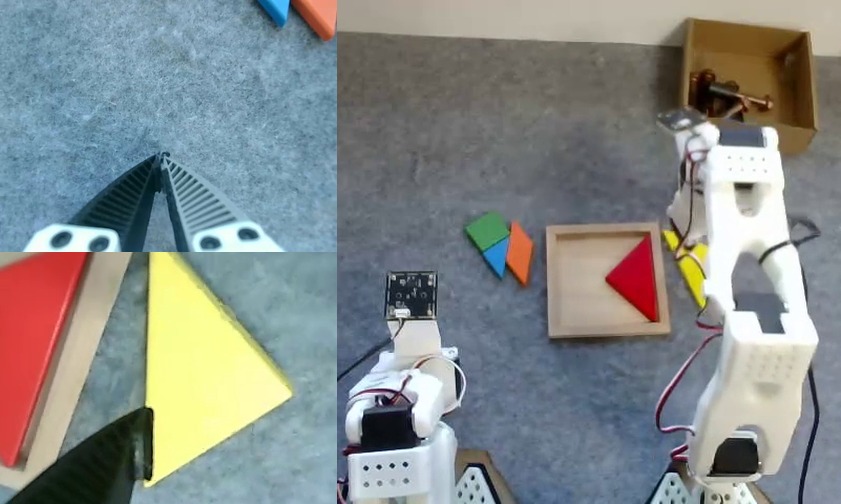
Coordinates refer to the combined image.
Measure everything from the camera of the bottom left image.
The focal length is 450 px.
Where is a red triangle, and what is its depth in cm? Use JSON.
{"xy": [2, 338], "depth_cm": 14.4}
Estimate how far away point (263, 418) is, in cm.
16.6
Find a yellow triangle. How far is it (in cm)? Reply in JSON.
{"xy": [197, 362], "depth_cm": 14.8}
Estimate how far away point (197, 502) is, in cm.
18.6
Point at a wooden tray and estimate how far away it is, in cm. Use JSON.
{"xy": [106, 286], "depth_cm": 13.8}
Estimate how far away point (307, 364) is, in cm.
15.5
